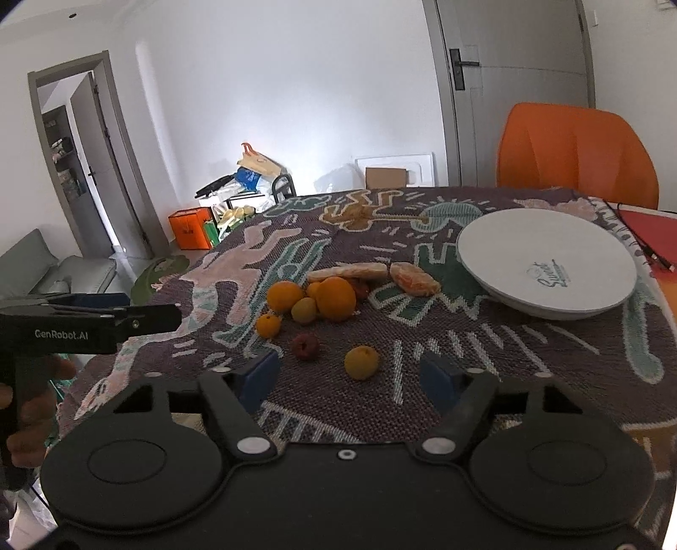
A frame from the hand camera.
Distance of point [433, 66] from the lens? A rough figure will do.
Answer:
135 centimeters
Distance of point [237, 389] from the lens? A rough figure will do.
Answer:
9 centimeters
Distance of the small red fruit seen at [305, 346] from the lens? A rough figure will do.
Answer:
27 centimeters
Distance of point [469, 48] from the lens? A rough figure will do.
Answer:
121 centimeters
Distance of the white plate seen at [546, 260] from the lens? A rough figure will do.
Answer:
32 centimeters
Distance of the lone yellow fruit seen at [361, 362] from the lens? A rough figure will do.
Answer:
24 centimeters
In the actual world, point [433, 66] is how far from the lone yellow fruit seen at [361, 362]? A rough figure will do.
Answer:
169 centimeters
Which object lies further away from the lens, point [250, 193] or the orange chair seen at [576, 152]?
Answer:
point [250, 193]
